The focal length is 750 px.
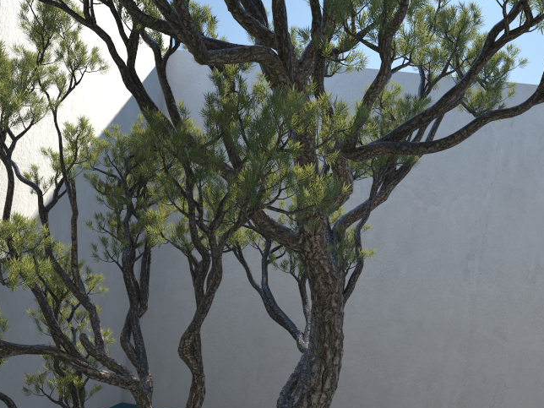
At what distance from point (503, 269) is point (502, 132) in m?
0.98

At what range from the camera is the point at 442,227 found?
5448 mm

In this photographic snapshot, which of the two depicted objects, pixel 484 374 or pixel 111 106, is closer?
pixel 111 106

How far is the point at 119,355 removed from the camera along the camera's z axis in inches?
218

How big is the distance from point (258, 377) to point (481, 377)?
163 cm

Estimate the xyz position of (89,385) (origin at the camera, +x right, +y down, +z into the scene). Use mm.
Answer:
(-1252, 1243, 5036)

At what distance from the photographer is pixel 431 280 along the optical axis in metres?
5.42

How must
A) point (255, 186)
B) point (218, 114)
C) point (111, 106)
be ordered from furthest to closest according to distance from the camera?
1. point (111, 106)
2. point (218, 114)
3. point (255, 186)

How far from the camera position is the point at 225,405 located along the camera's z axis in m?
5.57

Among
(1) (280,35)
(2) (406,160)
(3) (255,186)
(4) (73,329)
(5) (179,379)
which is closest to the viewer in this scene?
(3) (255,186)

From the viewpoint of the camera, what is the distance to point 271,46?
2.40 metres

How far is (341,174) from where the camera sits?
7.83 feet

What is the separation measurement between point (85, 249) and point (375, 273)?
2093 mm

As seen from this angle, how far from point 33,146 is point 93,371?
1.84m

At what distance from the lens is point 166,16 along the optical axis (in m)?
1.95

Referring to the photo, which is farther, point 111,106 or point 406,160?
point 111,106

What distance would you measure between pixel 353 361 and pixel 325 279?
2943 millimetres

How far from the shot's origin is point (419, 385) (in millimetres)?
5351

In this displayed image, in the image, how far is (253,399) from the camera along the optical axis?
5534 mm

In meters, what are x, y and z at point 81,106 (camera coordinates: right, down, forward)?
(-1.12, -0.57, 4.50)

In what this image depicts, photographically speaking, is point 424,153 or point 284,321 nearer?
point 424,153

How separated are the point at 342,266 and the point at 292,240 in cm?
27

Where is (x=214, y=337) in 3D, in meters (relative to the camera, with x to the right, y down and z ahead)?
(-0.44, 1.02, 5.63)
